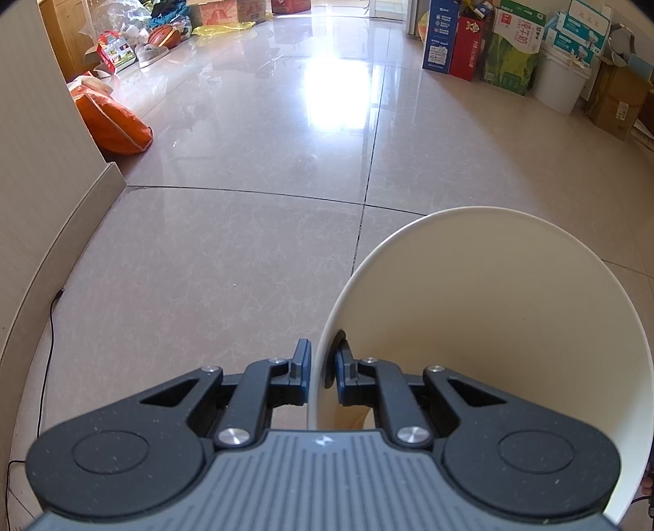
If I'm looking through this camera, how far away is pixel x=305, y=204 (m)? approximately 0.523 m
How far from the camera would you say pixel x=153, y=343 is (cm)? approximately 39.9 cm
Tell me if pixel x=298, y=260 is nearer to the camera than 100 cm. yes
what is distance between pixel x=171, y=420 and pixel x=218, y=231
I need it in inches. approximately 18.7 in
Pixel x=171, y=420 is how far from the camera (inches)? approximately 2.5 in
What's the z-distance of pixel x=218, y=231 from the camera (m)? approximately 0.501 m
